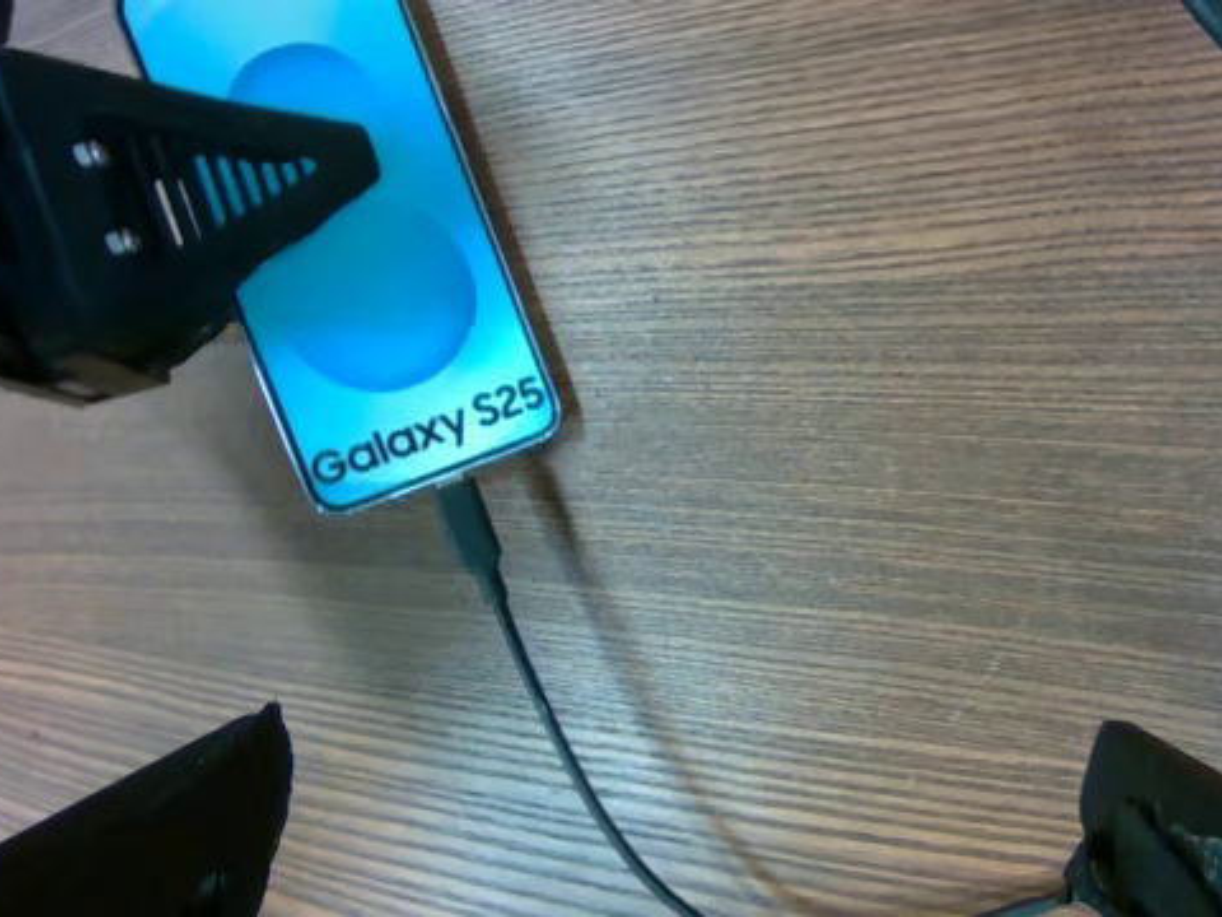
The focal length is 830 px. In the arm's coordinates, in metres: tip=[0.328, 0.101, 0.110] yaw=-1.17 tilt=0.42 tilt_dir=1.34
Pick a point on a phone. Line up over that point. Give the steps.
Phone: pixel (385, 322)
Spot straight below the gripper: (855, 511)
Offset right in the picture ≈ -0.130 m
Offset up in the picture ≈ 0.045 m
Picture right, in the arm's axes = (cos(yaw), sin(yaw)) = (cos(-1.17), sin(-1.17)) = (0.390, -0.921)
Picture up, in the arm's axes = (-sin(yaw), cos(yaw)) = (0.921, 0.390)
Move = offset right × picture right + offset up × picture up = -0.130 × (0.390, -0.921) + 0.045 × (0.921, 0.390) = (-0.009, 0.137) m
New position = tip + move = (0.328, 0.101) + (-0.009, 0.137) = (0.319, 0.238) m
Length of the move = √((-0.009)² + 0.137²) = 0.137 m
Lined up to begin with (within 0.02 m)? 0.137 ≥ 0.02, so no
